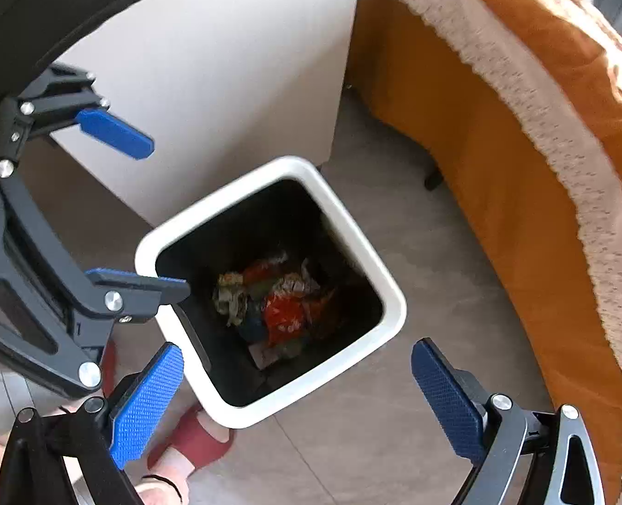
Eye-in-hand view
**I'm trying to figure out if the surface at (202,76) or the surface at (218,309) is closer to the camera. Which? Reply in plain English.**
I'd say the surface at (202,76).

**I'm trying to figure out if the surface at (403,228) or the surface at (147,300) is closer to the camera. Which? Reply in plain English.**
I'd say the surface at (147,300).

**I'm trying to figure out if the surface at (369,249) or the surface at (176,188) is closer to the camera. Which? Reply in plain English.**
I'd say the surface at (369,249).

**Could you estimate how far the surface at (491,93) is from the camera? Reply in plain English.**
About 26.6 centimetres.

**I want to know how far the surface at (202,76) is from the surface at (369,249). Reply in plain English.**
23.0 centimetres or so.

